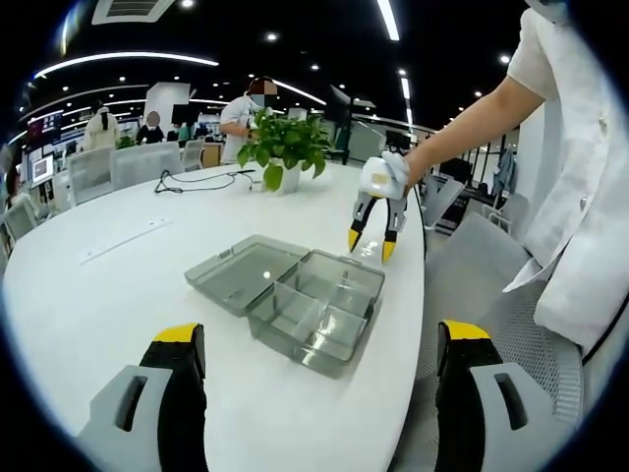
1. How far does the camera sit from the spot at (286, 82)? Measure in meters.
About 4.24 m
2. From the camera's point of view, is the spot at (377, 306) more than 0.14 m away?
Yep
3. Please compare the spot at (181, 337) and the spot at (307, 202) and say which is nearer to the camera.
The spot at (181, 337)
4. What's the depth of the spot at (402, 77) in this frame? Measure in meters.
About 3.18 m
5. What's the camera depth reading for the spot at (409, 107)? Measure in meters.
About 4.34 m
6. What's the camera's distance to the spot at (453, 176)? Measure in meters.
About 2.86 m
